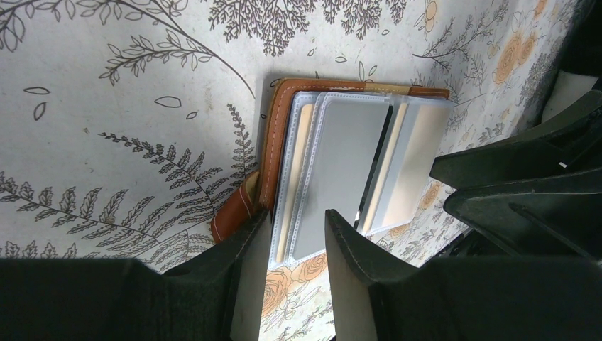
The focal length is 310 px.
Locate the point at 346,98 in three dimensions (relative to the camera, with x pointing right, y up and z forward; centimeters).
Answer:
(2.0, 3.4, 13.9)

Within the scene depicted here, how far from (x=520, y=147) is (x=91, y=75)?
0.791ft

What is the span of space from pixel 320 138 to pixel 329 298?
0.508 ft

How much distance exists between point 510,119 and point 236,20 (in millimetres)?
364

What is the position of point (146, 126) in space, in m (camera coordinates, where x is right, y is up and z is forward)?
(-0.052, 0.016, 0.101)

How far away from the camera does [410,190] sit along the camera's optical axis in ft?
0.709

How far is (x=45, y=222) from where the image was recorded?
0.093 meters

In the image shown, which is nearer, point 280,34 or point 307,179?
point 280,34

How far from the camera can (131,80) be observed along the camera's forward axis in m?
0.093

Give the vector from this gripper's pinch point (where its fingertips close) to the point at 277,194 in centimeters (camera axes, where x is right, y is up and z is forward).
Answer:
(-0.9, 0.9, -0.8)

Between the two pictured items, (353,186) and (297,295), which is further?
(297,295)

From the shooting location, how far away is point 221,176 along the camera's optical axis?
0.128 m

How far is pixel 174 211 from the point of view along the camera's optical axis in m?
0.121

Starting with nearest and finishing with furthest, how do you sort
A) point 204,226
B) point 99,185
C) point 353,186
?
point 99,185, point 204,226, point 353,186

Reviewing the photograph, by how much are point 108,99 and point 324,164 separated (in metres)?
0.091

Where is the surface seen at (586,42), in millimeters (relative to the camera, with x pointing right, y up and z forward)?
(349, 161, 373)

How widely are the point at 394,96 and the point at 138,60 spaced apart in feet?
0.407

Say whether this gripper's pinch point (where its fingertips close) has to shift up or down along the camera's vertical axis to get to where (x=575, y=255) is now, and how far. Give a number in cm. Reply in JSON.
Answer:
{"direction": "down", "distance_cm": 2.9}

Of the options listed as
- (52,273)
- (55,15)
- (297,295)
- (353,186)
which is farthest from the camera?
(297,295)

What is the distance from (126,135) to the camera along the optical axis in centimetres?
9.8

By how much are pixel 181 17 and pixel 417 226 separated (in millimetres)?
276

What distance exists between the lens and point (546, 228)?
171 millimetres

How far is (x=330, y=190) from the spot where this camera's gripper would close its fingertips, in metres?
0.022

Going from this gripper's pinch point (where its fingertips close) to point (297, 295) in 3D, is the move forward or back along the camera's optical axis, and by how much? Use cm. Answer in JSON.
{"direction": "forward", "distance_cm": 5.9}

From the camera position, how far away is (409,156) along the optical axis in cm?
19.5

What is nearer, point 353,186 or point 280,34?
point 280,34

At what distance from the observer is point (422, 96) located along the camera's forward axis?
0.195 meters
